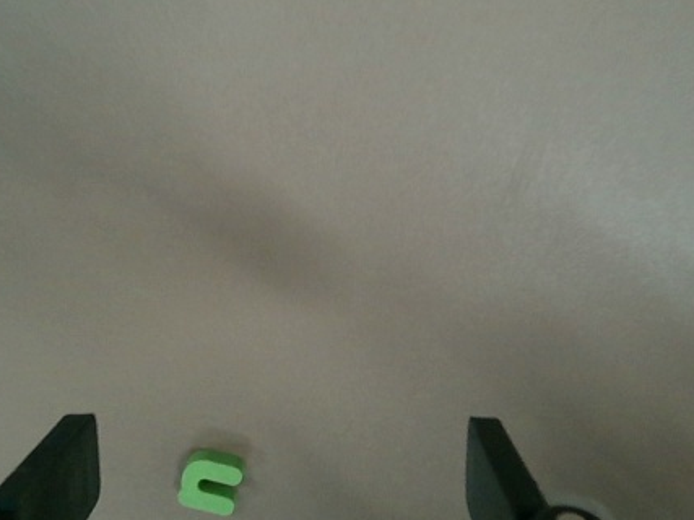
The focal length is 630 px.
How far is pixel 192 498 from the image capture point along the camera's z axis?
0.263 metres

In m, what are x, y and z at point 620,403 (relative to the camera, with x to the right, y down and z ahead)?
(0.112, 0.059, 0.267)

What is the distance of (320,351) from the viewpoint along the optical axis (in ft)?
0.845

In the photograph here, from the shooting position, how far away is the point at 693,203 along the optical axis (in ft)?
0.813

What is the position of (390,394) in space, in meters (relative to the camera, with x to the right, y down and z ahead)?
(0.018, 0.054, 0.263)

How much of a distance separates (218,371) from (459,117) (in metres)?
0.139

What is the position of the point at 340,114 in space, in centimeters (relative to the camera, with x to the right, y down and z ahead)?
(-0.3, -5.5, 23.5)

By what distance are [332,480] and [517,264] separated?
11.8 cm

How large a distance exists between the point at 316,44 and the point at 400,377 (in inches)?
5.35

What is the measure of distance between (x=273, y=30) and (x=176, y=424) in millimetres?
163

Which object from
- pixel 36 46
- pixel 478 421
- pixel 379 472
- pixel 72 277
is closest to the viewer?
pixel 478 421

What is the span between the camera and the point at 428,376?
26.2 cm

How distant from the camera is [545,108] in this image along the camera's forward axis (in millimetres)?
237

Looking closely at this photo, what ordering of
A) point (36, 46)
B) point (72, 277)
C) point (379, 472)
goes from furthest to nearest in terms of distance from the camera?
point (379, 472), point (72, 277), point (36, 46)

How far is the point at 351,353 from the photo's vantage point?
0.258 metres

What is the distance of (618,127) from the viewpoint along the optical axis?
24.0 cm

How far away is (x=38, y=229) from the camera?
242 millimetres

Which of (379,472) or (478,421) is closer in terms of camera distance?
(478,421)

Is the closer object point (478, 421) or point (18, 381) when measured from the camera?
point (478, 421)

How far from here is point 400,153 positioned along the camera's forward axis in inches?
9.43

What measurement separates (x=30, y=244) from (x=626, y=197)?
0.768 feet

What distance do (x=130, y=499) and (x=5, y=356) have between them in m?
0.080

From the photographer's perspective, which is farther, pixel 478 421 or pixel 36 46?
pixel 36 46
